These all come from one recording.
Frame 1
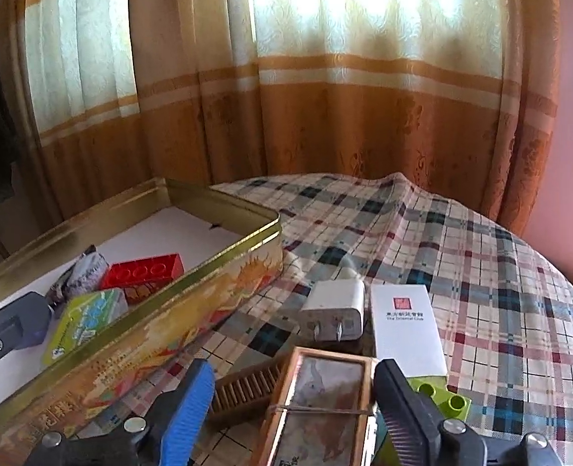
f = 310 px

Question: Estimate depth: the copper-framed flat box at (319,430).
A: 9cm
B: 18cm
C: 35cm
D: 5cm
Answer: A

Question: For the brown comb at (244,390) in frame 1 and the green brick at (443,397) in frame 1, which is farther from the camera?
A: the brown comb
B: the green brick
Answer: A

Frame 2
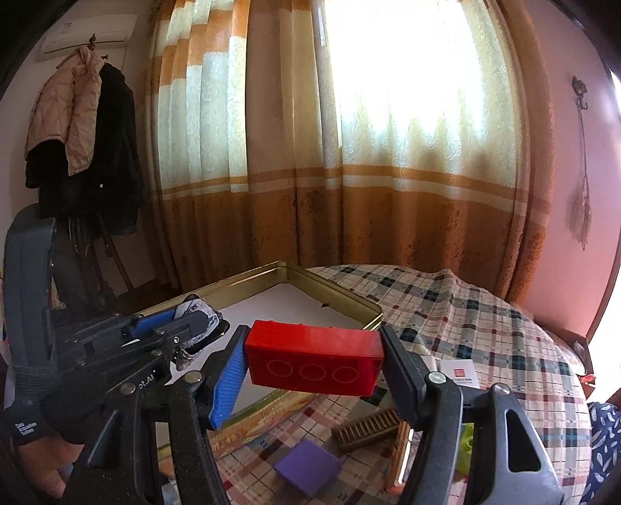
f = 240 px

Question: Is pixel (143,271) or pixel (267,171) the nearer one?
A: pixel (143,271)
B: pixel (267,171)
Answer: B

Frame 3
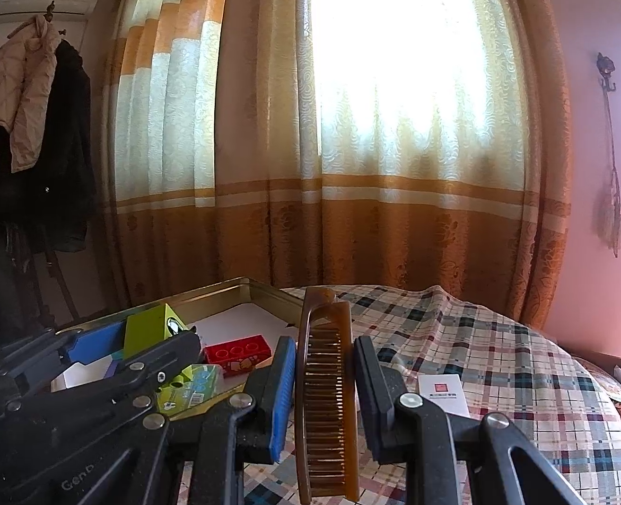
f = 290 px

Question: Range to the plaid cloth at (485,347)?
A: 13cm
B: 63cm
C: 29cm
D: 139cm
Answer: C

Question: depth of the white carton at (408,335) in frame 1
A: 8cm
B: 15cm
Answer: B

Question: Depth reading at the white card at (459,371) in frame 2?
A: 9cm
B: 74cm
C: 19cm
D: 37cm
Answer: C

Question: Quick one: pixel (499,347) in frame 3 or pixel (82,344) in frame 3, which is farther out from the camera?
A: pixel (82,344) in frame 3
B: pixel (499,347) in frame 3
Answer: B

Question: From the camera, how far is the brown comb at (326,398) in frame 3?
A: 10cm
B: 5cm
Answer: A

